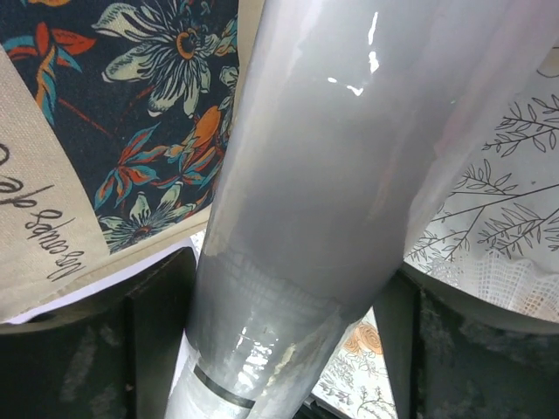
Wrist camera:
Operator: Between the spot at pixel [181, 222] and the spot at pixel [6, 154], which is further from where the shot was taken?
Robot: the spot at pixel [181, 222]
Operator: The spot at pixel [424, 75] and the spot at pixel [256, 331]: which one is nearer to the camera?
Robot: the spot at pixel [424, 75]
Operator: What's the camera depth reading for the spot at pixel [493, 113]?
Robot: 3.1 inches
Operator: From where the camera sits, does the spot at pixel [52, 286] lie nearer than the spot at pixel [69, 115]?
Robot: no
